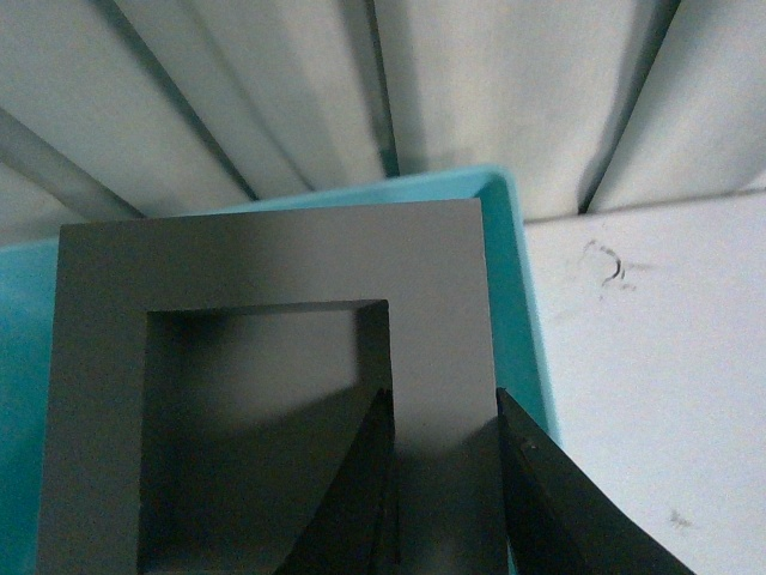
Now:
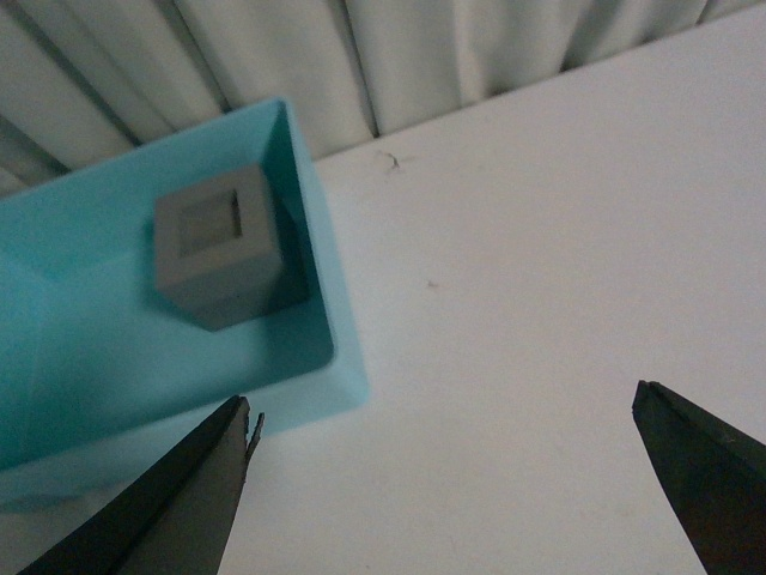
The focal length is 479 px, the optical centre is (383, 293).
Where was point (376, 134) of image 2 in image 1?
[583, 209]
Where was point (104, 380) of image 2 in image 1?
hidden
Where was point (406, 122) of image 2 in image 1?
[641, 202]
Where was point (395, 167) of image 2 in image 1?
[618, 276]
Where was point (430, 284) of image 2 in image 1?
[672, 511]
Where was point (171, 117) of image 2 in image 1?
[304, 164]
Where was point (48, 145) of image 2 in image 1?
[110, 183]
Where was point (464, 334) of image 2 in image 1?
out of view
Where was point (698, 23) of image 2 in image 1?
out of view
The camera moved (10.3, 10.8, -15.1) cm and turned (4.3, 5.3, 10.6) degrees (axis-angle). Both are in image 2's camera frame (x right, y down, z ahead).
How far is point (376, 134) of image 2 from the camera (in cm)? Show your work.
Same point in image 1: (583, 209)
Lens distortion: small
Corrected for the turn = (583, 209) rotated by (-4.3, -5.3, -10.6) degrees = (516, 218)
Parallax in x = 516 - 376 = 140 px
Pixels from centre = 516 - 383 = 133 px
Depth = (focal length · move right - pixels from centre · move ahead) / parallax = (479 · 10.3 - 133 · (-15.1)) / 140 = (4933.7 - (-2008.3)) / 140 = 6942 / 140 = 49.6 cm
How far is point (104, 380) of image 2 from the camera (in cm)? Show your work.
Same point in image 1: hidden, so can't triangulate
Depth by eye ≈ 41.8 cm
